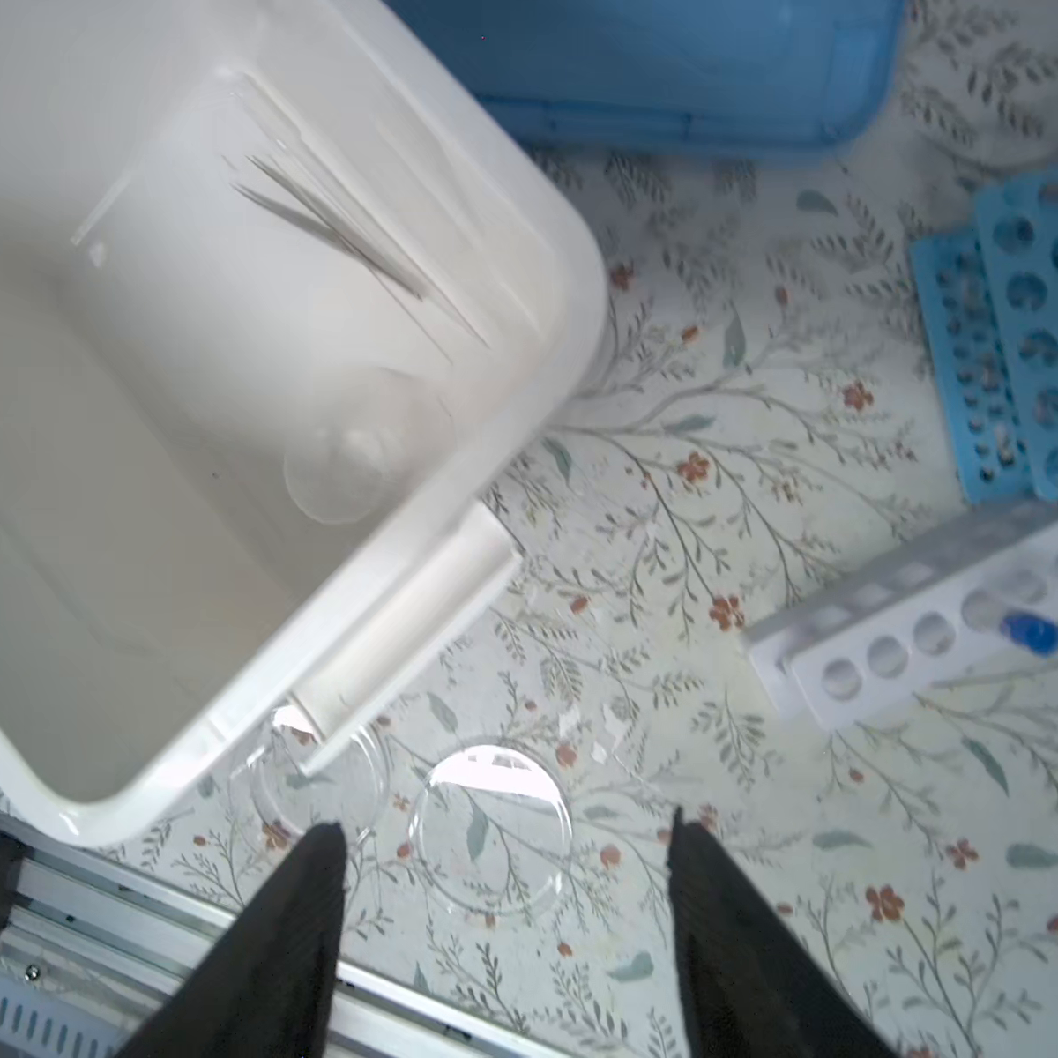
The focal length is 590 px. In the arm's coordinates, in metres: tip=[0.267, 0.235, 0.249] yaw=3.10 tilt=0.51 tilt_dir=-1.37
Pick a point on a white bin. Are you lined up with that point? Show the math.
White bin: pixel (571, 277)
Going straight down, the gripper lands at: (559, 622)
Error right in the image: about 0.011 m
Error up in the image: about 0.112 m
Image right, in the arm's axes = (cos(yaw), sin(yaw)) = (cos(3.10), sin(3.10)) = (-0.999, 0.042)
Image up, in the arm's axes = (-sin(yaw), cos(yaw)) = (-0.042, -0.999)
Move = error right * image right + error up * image up = 0.011 * (-0.999, 0.042) + 0.112 * (-0.042, -0.999) = (-0.016, -0.111) m
Target = tip + move = (0.267, 0.235) + (-0.016, -0.111) = (0.251, 0.124) m
Length of the move = sqrt((-0.016)^2 + (-0.111)^2) = 0.112 m
Lined up (within 0.02 m)? 0.112 >= 0.02, so no
